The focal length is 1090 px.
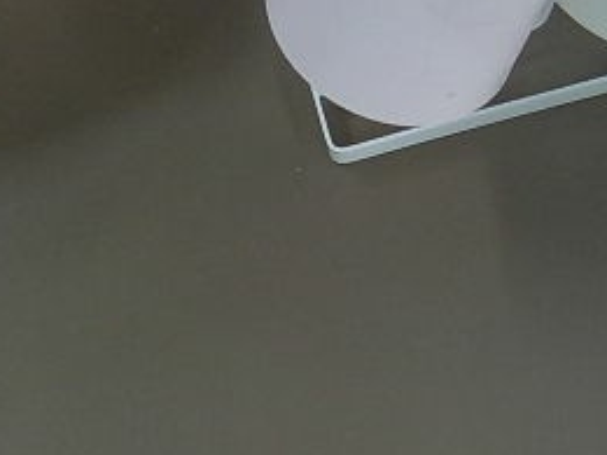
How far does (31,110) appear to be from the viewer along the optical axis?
0.410 meters

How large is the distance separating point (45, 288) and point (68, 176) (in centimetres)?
4.3

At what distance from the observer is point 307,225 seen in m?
0.391

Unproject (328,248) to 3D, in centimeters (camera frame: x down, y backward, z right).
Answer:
(0.8, -38.9, 0.9)

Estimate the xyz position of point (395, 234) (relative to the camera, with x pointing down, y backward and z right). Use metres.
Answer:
(0.003, -0.388, 0.033)

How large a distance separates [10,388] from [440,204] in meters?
0.167

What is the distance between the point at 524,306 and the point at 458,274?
2.5 cm

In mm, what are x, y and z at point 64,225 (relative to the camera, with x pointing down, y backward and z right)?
(-1, -399, -88)

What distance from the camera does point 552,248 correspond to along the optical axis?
382 mm

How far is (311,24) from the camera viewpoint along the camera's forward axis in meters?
0.289

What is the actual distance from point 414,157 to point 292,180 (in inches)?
1.76

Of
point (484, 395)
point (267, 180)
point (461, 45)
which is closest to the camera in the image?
point (461, 45)

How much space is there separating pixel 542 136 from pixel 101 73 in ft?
0.540

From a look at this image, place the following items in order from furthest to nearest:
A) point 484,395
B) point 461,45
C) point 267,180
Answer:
point 267,180 > point 484,395 > point 461,45

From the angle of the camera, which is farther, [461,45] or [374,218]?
[374,218]

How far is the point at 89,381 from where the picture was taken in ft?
1.260

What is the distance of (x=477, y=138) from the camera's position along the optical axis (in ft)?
1.292

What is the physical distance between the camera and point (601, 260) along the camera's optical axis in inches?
14.96

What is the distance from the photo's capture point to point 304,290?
386 mm

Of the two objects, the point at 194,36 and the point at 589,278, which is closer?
the point at 589,278

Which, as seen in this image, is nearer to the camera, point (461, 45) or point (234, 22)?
point (461, 45)

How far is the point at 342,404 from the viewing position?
1.231 ft

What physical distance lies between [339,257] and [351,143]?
43 millimetres
